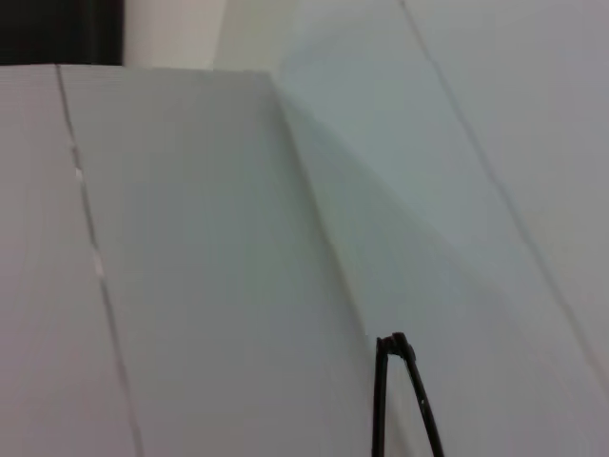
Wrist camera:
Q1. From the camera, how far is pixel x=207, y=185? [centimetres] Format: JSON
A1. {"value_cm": 89.9}

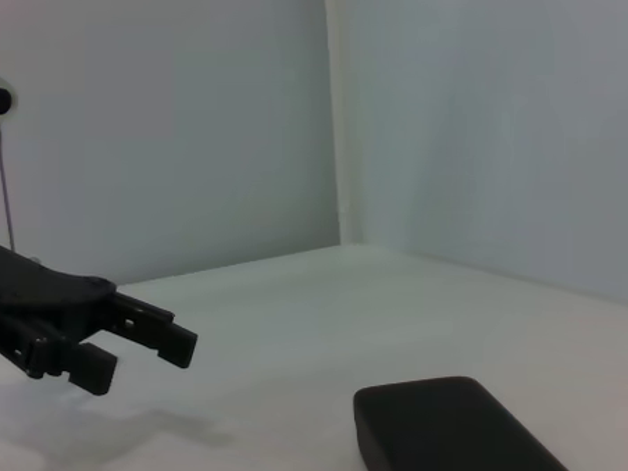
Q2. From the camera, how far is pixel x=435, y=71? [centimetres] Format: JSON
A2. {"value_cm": 79.2}

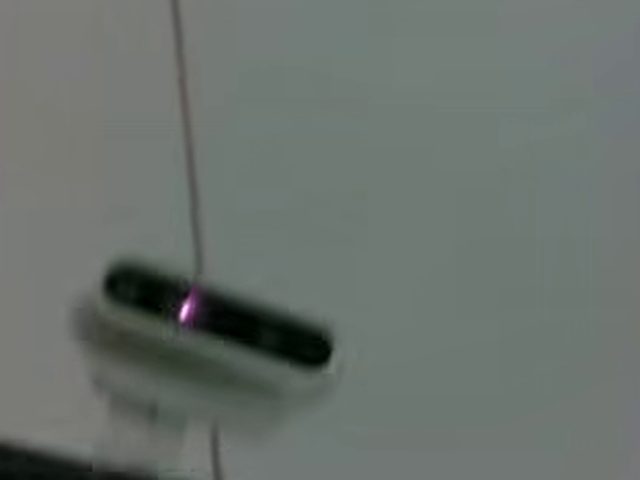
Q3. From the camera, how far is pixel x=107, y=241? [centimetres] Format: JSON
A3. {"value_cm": 79.2}

